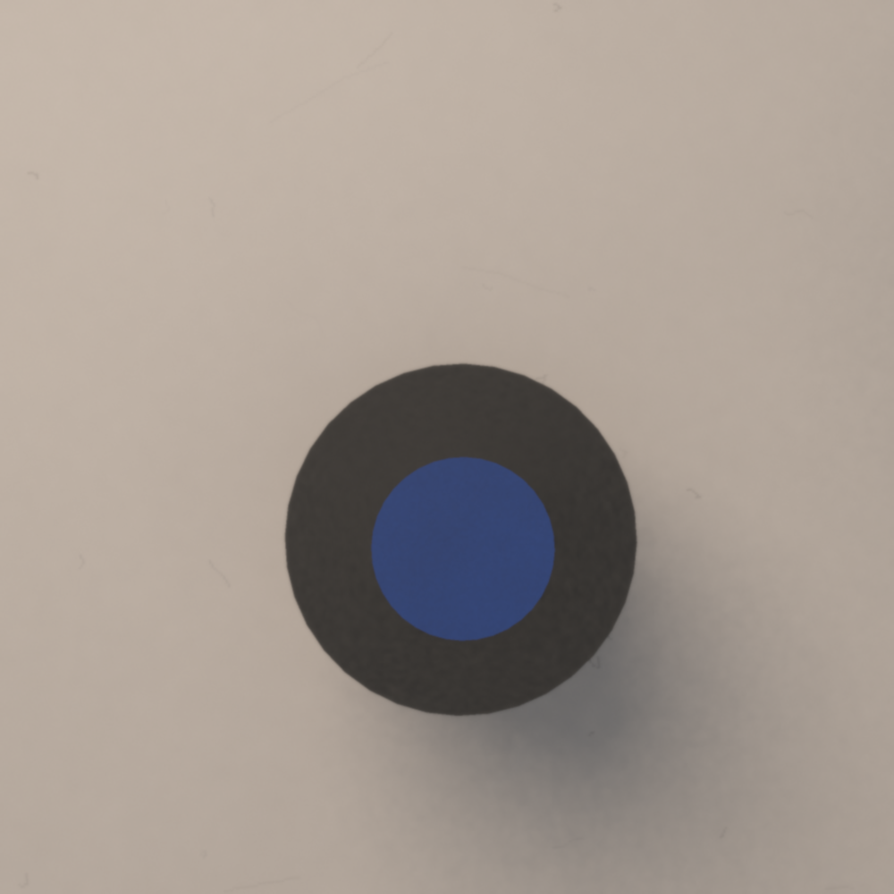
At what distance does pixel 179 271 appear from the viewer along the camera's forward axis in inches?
20.44

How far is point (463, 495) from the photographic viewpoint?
0.34 metres

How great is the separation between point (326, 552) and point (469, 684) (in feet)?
0.12

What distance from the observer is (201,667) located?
0.52 m

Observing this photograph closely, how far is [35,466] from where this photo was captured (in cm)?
51.8

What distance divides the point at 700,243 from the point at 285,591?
13.6 centimetres

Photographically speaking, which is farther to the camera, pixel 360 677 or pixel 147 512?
pixel 147 512

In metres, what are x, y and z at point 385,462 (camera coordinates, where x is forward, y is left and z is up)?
(0.369, 0.011, -0.003)

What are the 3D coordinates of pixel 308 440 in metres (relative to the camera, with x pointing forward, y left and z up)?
(0.519, 0.035, 0.002)

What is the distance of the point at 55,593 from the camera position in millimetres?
518

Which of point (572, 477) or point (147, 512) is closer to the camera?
point (572, 477)

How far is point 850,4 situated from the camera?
0.52 m

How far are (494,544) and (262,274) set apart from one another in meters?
0.20

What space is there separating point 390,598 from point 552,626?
46mm

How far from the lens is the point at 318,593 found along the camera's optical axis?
383 mm

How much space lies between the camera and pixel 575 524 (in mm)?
370

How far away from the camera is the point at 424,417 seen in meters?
0.38

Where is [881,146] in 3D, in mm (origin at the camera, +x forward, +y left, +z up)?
(520, -109, 76)

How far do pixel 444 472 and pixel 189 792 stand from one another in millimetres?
207

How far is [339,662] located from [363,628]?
0.060ft
